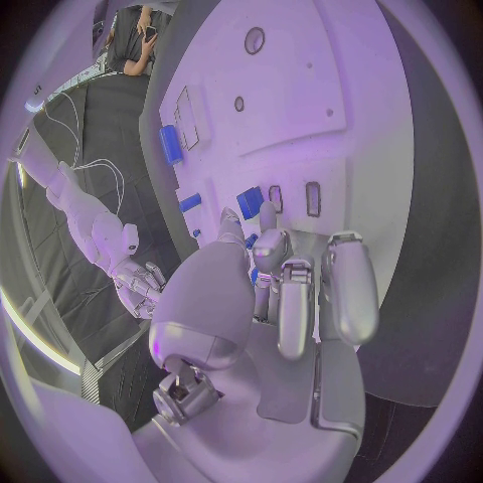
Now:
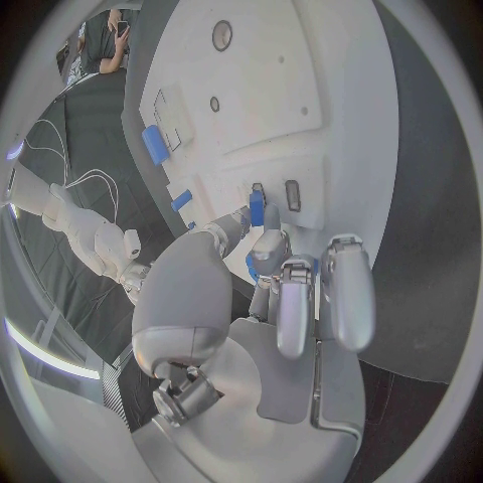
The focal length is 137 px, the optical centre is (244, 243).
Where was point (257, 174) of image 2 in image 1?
[275, 176]
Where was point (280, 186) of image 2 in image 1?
[300, 189]
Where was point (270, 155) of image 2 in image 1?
[291, 157]
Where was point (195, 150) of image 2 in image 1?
[211, 151]
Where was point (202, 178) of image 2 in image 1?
[215, 182]
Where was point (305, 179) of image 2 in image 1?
[327, 181]
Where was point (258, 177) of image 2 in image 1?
[276, 179]
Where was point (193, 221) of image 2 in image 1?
[198, 229]
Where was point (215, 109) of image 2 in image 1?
[239, 109]
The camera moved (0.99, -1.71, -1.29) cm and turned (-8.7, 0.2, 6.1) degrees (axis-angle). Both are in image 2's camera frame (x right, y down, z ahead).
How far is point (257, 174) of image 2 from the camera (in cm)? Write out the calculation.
Match in image 1: (275, 176)
Lens distortion: too large to triangulate
Estimated depth: about 12.0 cm
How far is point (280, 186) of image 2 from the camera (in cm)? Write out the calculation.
Match in image 1: (300, 189)
Lens distortion: too large to triangulate
Estimated depth: about 11.1 cm
